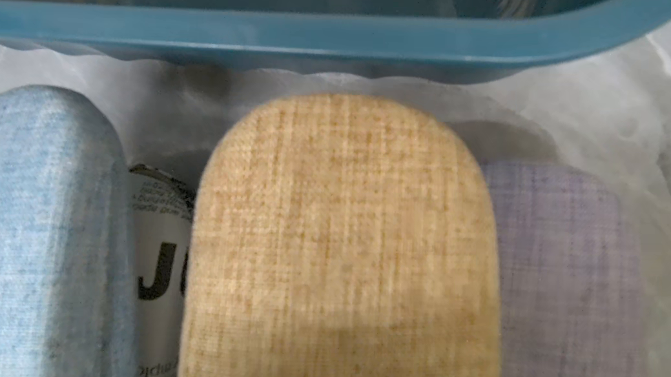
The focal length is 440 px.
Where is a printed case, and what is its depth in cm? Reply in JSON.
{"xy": [159, 268], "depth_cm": 12.5}
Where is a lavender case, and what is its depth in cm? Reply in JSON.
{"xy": [569, 302], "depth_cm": 10.8}
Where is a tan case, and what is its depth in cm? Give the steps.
Pixel: (334, 248)
Endpoints: (183, 322), (499, 331)
Span in the image = √((499 - 183)² + (331 - 322)²) = 316 px
True span ≈ 5.6 cm
Distance = focal length · true span / span in the image = 440 · 5.6 / 316 = 7.8 cm
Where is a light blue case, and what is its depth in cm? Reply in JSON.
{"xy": [7, 315], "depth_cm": 8.9}
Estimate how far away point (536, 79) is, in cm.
14.9
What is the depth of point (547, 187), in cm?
11.6
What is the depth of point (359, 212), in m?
0.079
